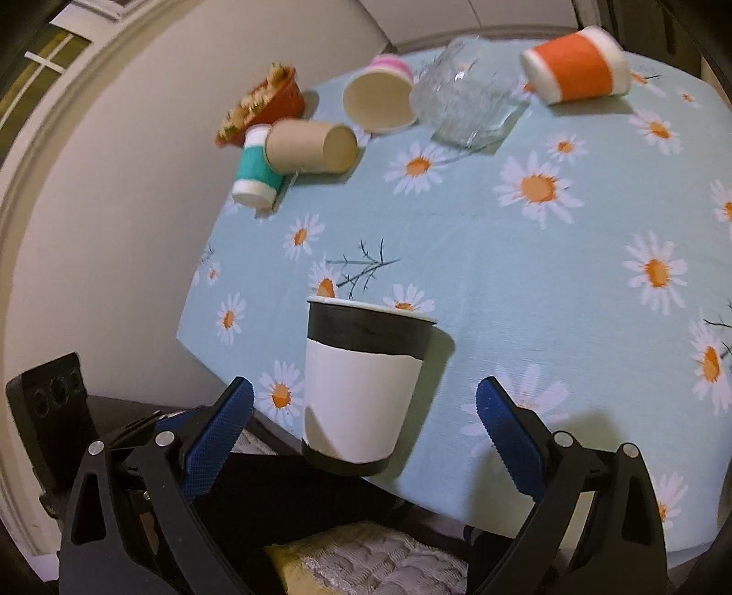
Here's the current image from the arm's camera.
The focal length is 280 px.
The range from the camera to the spot at (152, 130) is 0.44 meters.
As for the spot at (370, 241) and the spot at (557, 396), the farther away is the spot at (370, 241).
The spot at (516, 245) is at a depth of 0.16 meters.
Measured from the camera, the spot at (304, 187) is 0.30 meters away.
From the look of it, the spot at (571, 412) is 0.12 meters from the camera.
The depth of the spot at (479, 100) is 0.15 meters.
The estimated distance from the spot at (479, 100) to the spot at (557, 396) is 0.21 meters.
